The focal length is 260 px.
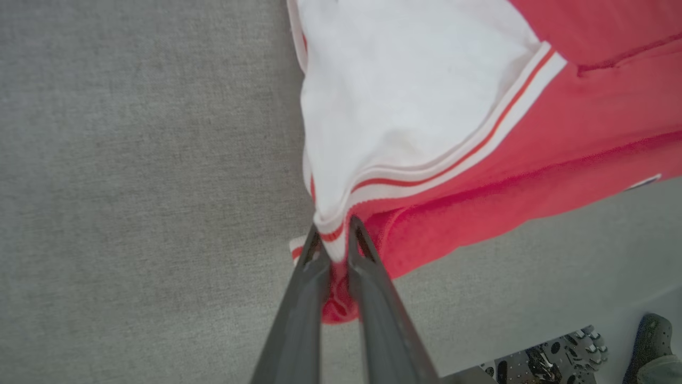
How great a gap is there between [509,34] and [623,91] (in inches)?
3.93

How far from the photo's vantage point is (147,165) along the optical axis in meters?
0.12

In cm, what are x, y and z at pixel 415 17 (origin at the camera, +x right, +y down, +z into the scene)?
(3.8, -8.5, 13.1)

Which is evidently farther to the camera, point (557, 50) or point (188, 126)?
point (557, 50)

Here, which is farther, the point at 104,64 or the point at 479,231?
the point at 479,231

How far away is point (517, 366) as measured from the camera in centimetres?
47.2

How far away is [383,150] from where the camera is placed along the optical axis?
126 millimetres

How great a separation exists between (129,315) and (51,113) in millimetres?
102

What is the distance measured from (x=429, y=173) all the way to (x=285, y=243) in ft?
0.28

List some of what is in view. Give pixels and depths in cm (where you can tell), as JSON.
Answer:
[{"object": "perforated plate", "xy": [549, 357], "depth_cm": 47.0}, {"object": "dark shoe", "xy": [652, 341]}]

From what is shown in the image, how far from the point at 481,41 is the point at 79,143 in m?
0.21

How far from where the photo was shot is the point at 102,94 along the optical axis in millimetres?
112

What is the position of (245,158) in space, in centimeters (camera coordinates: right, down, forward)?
(-4.7, -1.3, 12.9)

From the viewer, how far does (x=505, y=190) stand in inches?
6.14

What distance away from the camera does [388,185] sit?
12.8 centimetres

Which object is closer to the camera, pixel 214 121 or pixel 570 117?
pixel 214 121

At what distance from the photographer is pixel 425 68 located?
0.14m

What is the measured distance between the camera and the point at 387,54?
12.8cm
